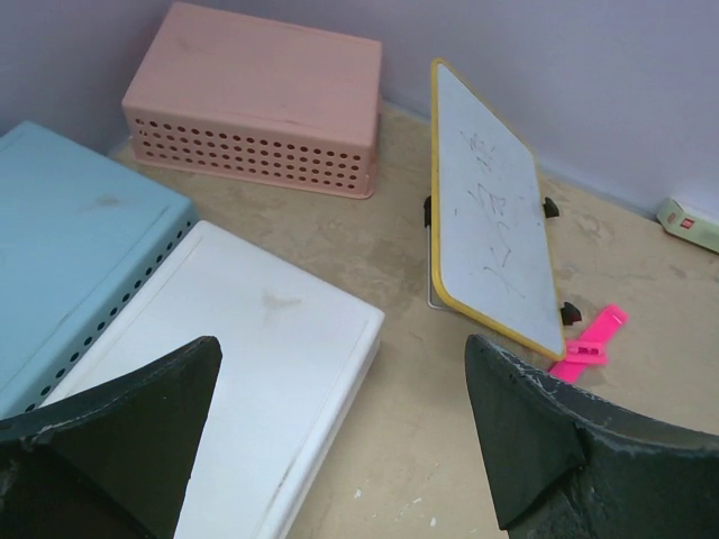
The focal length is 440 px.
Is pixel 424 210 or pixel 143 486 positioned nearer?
pixel 143 486

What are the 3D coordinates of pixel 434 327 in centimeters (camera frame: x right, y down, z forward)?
(7.5, 5.9, 47.5)

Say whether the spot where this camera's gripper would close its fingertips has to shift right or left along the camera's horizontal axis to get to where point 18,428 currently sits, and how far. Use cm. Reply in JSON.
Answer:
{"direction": "left", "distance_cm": 5.1}

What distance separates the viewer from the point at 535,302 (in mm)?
441

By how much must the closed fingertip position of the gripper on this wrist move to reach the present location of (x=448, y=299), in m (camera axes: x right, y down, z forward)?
(0.074, -0.005, 0.195)

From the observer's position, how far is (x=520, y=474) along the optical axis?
0.10 metres

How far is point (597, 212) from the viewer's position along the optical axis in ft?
1.96

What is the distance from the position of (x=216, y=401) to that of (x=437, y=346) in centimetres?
23.6

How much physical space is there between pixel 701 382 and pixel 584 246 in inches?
7.92

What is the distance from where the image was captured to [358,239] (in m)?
0.51

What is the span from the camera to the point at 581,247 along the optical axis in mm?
562

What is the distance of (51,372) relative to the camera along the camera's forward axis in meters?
0.32

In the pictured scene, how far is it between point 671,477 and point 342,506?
0.38 m

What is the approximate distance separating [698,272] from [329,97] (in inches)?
20.81

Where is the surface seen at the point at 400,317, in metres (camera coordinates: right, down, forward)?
(0.038, 0.047, 0.474)

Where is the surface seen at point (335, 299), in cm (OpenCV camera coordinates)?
(-2.6, 2.2, 37.9)

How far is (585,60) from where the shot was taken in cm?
51.6

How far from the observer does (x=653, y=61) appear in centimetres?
49.0

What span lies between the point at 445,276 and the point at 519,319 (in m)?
0.11

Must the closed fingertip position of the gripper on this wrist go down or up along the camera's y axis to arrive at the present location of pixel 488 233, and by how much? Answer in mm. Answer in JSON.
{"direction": "up", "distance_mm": 64}

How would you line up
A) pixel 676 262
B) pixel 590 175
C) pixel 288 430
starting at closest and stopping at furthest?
pixel 288 430
pixel 676 262
pixel 590 175

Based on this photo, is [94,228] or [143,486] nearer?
[143,486]

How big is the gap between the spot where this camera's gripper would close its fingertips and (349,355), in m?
0.21

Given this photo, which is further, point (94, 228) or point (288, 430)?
point (94, 228)

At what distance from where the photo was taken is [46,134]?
0.41 metres

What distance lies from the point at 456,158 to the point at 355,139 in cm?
11.5

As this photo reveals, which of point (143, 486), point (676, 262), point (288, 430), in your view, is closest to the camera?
point (143, 486)
